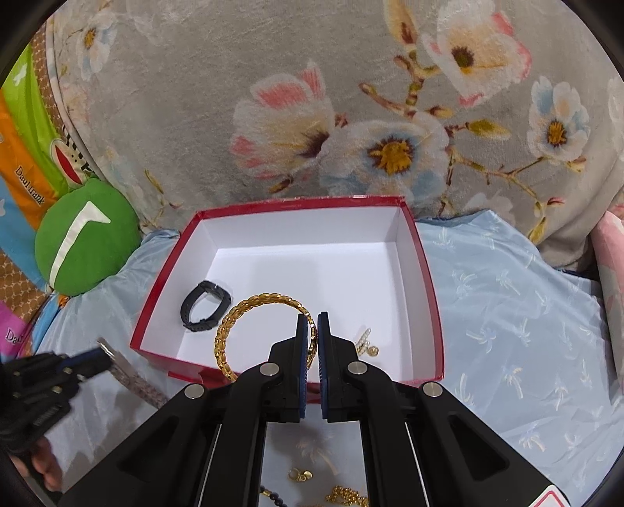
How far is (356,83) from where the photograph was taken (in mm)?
252

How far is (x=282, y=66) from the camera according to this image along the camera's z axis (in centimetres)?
23.8

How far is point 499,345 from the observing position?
24.8cm

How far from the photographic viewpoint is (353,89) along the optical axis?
260 mm

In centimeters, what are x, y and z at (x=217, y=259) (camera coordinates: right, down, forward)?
(-17.2, -0.4, 40.8)

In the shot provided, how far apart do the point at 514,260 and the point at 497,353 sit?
0.175 metres

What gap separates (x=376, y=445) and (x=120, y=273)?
25.46 inches

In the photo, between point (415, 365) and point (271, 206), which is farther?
point (271, 206)

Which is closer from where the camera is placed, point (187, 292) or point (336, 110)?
point (336, 110)

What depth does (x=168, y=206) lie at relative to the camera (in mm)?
478

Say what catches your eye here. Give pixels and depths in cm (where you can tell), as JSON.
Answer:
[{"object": "pink cushion", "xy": [612, 250]}, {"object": "floral blanket", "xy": [351, 117], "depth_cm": 29.6}, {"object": "pearl earring", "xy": [367, 342], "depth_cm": 27.5}, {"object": "gold chain bracelet", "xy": [238, 320]}]

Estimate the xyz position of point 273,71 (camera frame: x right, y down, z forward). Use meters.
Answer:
(-0.054, -0.253, 0.245)

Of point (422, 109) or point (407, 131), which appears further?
point (407, 131)

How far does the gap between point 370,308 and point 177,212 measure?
0.465 metres

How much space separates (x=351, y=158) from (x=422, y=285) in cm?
22.5

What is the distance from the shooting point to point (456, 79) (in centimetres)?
20.8

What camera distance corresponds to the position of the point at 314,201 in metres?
0.334

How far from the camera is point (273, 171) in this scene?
38.8 cm
